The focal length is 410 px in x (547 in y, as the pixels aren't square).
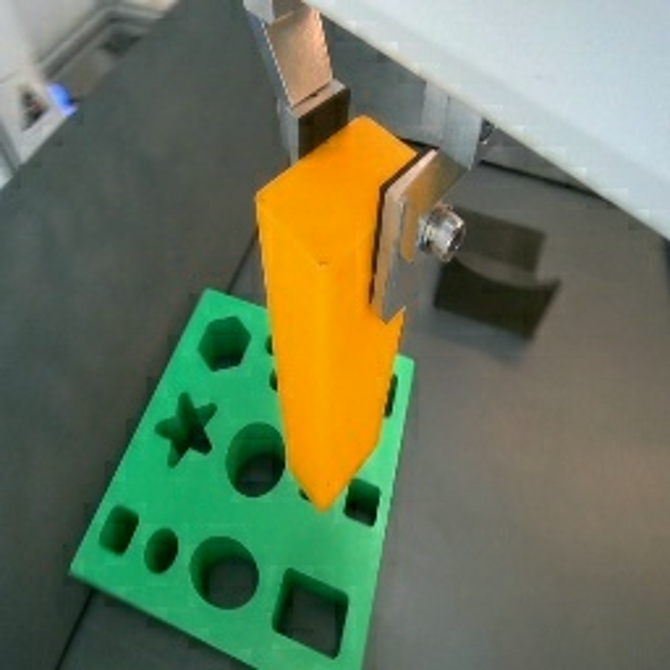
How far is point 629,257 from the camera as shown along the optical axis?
0.541 meters

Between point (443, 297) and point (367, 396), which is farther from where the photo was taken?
point (443, 297)

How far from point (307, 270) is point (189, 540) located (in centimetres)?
27.1

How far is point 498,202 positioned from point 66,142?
535 millimetres

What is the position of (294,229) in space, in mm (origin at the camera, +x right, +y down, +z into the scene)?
(-9, -24, 119)

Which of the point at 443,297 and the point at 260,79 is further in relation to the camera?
the point at 260,79

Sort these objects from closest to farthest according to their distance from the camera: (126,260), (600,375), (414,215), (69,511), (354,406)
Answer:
(414,215), (354,406), (69,511), (126,260), (600,375)

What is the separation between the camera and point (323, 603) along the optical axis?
0.350 metres

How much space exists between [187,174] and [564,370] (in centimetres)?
47.2

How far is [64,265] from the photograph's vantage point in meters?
0.371

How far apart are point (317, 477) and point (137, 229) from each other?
0.336 metres

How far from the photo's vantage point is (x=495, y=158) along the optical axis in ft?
2.038

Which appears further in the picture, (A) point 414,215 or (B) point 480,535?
(B) point 480,535

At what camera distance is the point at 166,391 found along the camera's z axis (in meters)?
0.389

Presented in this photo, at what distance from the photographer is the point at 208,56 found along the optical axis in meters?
0.538

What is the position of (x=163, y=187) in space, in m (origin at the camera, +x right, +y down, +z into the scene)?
(-0.186, -0.129, 0.464)

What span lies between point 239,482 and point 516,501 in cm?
26.9

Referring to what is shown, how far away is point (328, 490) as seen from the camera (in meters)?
0.210

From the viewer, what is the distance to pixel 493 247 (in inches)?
20.70

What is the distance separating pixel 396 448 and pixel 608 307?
1.095 feet

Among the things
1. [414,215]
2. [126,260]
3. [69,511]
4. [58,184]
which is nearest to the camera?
[414,215]

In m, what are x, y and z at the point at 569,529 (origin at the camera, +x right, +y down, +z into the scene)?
(0.228, 0.136, 0.383)

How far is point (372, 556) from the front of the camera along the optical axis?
1.065 feet
